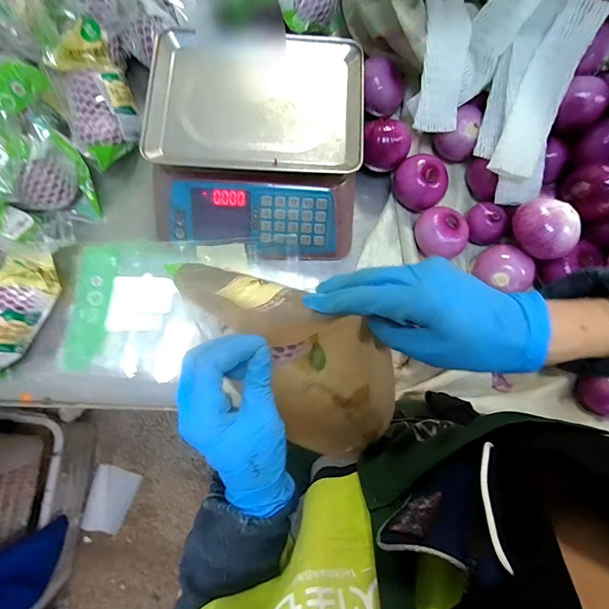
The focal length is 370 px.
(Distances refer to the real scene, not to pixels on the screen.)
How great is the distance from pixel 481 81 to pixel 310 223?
0.360 m

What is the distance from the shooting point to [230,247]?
0.613 m

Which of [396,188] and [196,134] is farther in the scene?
[396,188]

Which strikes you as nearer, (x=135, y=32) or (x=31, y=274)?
(x=31, y=274)

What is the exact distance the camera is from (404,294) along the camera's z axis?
0.246 meters

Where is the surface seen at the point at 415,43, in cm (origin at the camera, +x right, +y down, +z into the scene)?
(17.2, -40.5, 57.1)

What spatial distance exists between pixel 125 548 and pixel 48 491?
0.419m

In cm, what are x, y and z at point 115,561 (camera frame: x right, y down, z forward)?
(-68.9, 93.5, 133.8)

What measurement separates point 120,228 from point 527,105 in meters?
0.686

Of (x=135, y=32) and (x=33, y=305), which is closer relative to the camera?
(x=33, y=305)

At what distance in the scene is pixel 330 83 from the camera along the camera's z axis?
596 mm

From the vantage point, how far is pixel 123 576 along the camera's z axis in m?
1.339

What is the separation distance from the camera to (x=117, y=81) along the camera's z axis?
61.0cm

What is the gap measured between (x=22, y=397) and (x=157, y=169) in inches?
16.46

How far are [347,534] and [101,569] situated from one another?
5.101 feet

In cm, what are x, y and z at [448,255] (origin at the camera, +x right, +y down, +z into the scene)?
(23.7, -8.0, 60.7)

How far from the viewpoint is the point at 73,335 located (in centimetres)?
59.4

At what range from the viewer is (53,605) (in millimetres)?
1253

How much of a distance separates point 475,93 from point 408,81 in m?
0.139

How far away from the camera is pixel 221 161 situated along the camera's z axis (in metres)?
0.564

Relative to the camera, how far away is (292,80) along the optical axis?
597 millimetres
